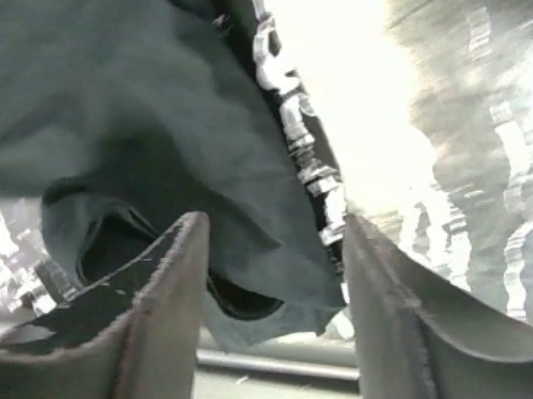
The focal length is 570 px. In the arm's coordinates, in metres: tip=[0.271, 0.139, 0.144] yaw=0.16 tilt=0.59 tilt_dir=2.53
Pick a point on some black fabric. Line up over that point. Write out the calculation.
Black fabric: at (18, 42)
Where the gripper would land: (405, 71)
Error right in the picture ≈ -0.219 m
Error up in the picture ≈ -0.006 m, after correcting for the viewing angle (in raw pixels, the point is above the landing spot)
Picture right, in the arm's axes = (cos(yaw), sin(yaw)) = (cos(0.16), sin(0.16)) = (0.987, 0.159)
Picture up, in the arm's axes = (-sin(yaw), cos(yaw)) = (-0.159, 0.987)
Move = error right * picture right + error up * picture up = -0.219 * (0.987, 0.159) + (-0.006) * (-0.159, 0.987) = (-0.215, -0.041) m
Target = tip + move = (0.271, 0.139) + (-0.215, -0.041) = (0.056, 0.098) m
Length of the move = sqrt((-0.215)^2 + (-0.041)^2) = 0.219 m
Lined up before moving (within 0.02 m)? 0.219 >= 0.02, so no
